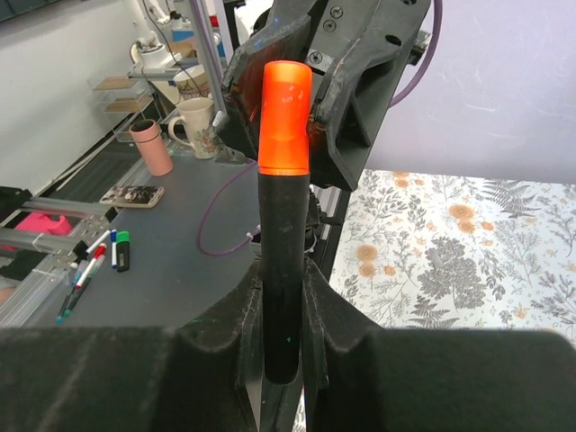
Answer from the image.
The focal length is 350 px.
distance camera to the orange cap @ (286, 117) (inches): 3.9
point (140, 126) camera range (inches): 33.9
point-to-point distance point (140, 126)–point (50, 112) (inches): 70.2
